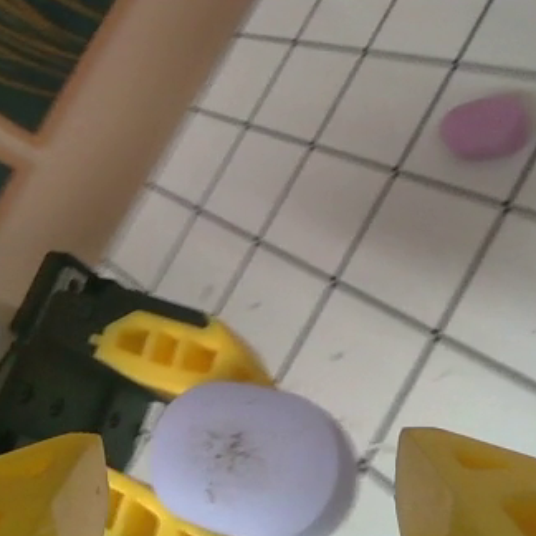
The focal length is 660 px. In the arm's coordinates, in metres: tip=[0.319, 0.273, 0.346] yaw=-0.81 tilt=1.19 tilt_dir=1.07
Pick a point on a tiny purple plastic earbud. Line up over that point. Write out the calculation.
Tiny purple plastic earbud: pixel (483, 124)
Going straight down, the gripper lands: right of the picture
Gap right in the picture ≈ -0.007 m
Gap up in the picture ≈ 0.295 m
Picture right, in the arm's axes = (cos(yaw), sin(yaw)) = (cos(-0.81), sin(-0.81)) = (0.689, -0.724)
Picture up, in the arm's axes = (-sin(yaw), cos(yaw)) = (0.724, 0.689)
Move = gap right * picture right + gap up * picture up = -0.007 * (0.689, -0.724) + 0.295 * (0.724, 0.689) = (0.209, 0.208) m
Target = tip + move = (0.319, 0.273) + (0.209, 0.208) = (0.528, 0.481) m
Length of the move = sqrt(0.209^2 + 0.208^2) = 0.295 m
Lined up before the move (within 0.02 m)? 0.295 >= 0.02, so no
